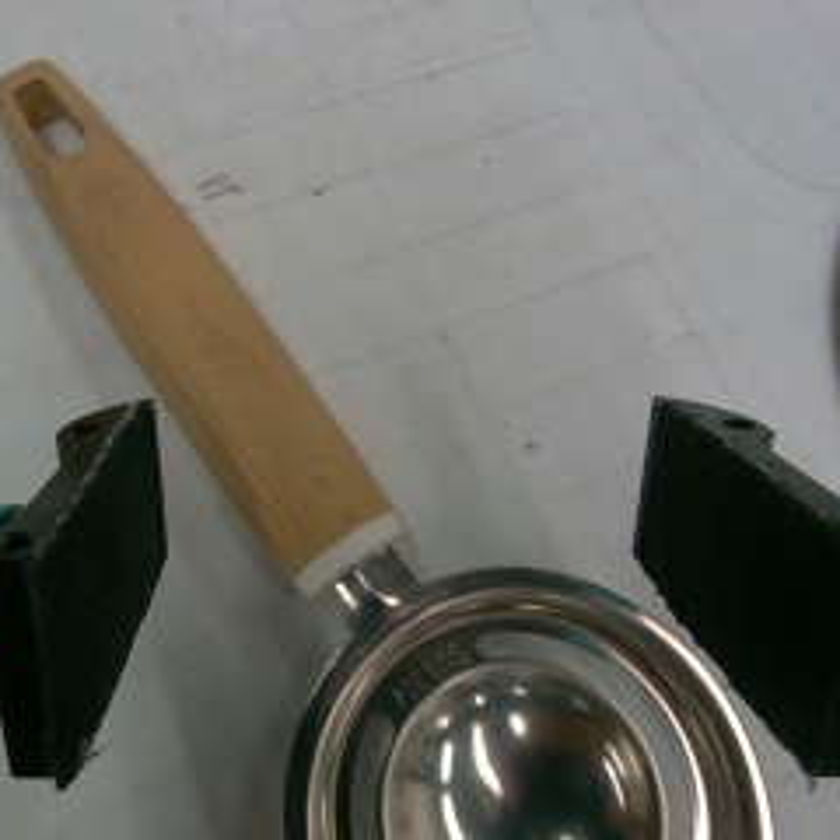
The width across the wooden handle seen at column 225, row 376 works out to 2.1 cm.
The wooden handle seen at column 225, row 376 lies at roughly 12.7 cm from the camera.
